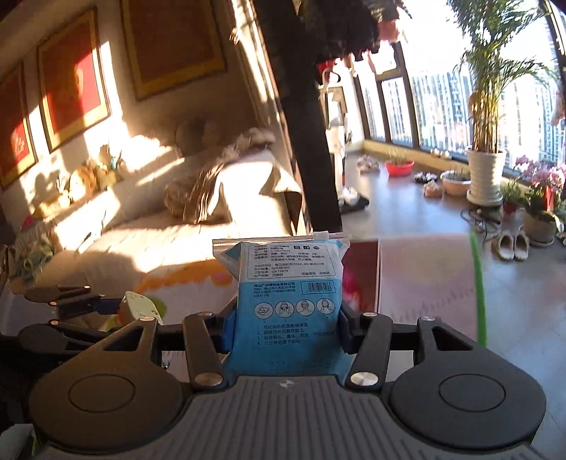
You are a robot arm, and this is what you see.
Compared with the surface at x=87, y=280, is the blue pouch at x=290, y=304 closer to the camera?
Yep
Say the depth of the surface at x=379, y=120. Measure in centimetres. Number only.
342.0
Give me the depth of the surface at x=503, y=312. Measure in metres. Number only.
0.821
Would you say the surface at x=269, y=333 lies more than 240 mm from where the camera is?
Nope
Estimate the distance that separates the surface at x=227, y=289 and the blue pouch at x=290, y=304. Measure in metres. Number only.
0.408
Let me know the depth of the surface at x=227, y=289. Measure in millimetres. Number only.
500
